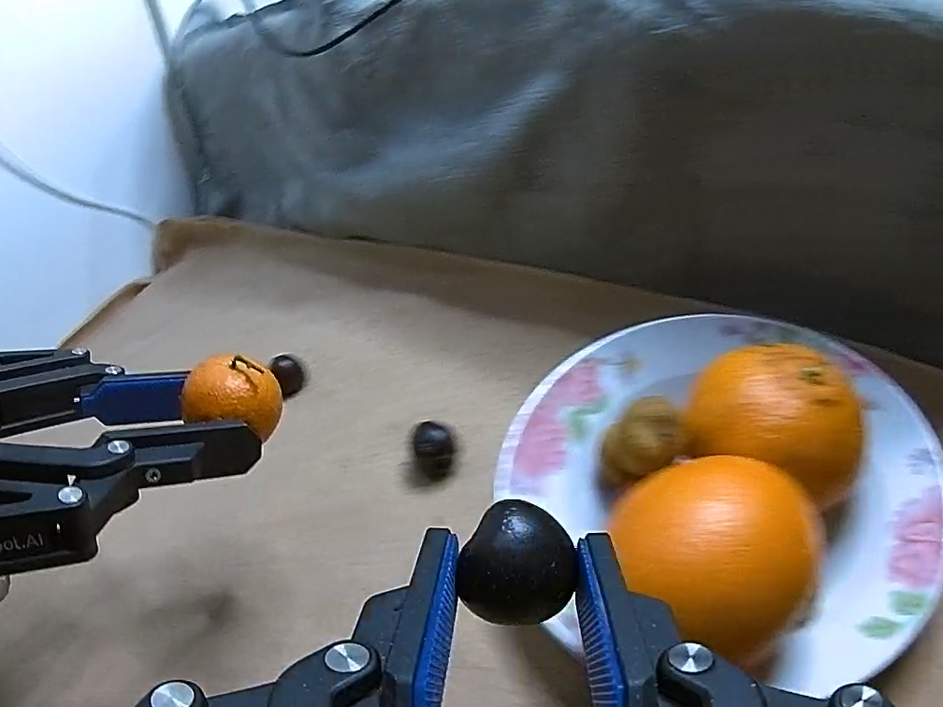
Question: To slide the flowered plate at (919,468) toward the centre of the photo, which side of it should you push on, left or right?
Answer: right

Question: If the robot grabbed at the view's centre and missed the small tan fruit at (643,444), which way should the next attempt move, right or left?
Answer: right

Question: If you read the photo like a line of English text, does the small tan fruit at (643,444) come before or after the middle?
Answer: after

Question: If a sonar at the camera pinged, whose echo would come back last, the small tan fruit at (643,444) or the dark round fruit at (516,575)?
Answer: the small tan fruit

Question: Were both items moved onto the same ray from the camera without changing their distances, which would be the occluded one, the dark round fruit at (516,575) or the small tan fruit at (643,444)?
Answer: the small tan fruit

